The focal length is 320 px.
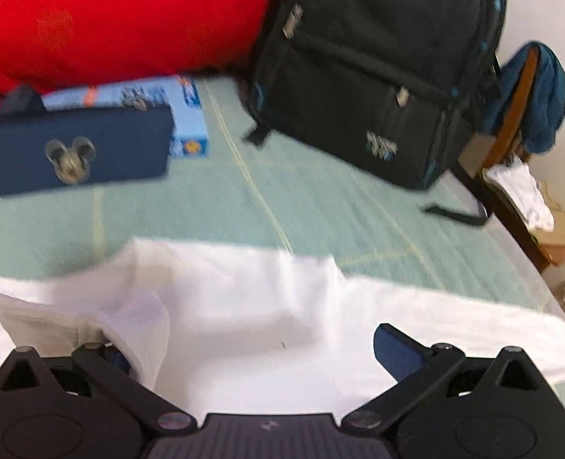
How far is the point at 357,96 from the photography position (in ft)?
1.258

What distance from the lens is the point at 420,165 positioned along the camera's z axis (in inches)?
16.13

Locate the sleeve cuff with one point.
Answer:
[78, 321]

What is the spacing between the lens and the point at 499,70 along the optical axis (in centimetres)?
38.9

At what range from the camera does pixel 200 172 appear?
0.331 metres

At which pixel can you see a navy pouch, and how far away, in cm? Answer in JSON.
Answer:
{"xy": [78, 156], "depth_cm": 25.5}

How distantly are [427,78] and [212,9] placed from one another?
0.307 metres

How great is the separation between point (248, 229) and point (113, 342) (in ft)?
0.676

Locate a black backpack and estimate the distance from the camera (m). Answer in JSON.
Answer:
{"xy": [376, 66], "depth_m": 0.356}

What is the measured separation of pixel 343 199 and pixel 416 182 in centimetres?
13.1

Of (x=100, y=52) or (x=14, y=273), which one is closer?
(x=14, y=273)

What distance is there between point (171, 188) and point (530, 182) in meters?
1.105

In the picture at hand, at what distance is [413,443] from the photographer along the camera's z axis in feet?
0.162

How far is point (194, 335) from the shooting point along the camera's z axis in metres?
0.197

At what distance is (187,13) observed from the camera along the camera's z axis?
0.359m

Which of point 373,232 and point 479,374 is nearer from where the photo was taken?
point 479,374

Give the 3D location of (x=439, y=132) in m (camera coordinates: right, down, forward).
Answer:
(0.213, -0.134, 0.390)

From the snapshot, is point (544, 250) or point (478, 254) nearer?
point (478, 254)

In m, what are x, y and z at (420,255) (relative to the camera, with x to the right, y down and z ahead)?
(0.154, 0.027, 0.338)

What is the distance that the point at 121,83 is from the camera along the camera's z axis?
1.267ft
